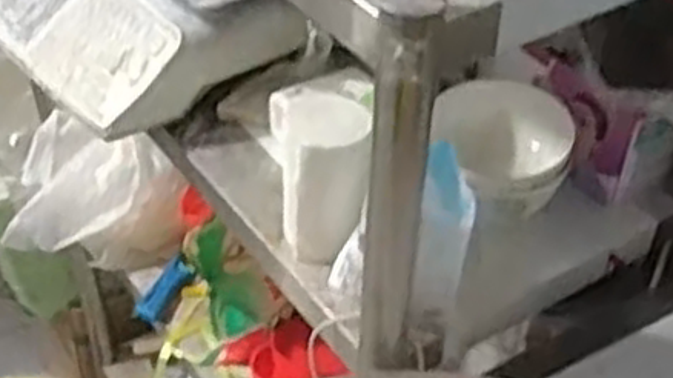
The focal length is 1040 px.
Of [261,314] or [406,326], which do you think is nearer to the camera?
[406,326]

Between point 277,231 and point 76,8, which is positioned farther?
point 76,8

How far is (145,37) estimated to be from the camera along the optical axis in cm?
98.5

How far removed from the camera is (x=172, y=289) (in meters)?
1.33

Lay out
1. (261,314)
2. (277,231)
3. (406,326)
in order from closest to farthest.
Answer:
(406,326), (277,231), (261,314)

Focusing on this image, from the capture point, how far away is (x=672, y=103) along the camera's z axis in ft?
2.78

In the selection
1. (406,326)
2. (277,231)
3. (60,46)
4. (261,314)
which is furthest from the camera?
(261,314)

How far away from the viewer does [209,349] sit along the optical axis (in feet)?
4.14

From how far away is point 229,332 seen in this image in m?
1.23

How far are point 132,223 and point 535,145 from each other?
616mm

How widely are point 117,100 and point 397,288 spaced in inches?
14.31

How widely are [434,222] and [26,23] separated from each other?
1.818 feet

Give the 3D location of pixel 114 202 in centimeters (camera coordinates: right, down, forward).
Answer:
(-28.6, 1.7, 133.4)

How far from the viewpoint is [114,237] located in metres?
1.34

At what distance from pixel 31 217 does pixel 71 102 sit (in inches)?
15.33

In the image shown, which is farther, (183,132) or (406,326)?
(183,132)

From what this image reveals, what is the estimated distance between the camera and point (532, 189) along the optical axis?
88.0 cm

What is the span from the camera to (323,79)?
100.1cm

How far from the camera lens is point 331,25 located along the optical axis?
74.2 cm

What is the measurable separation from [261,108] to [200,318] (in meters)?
0.39

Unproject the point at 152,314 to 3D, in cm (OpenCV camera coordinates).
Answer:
(-23.4, 16.0, 131.2)

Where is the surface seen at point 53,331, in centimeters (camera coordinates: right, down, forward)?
(-50.7, 25.5, 183.8)
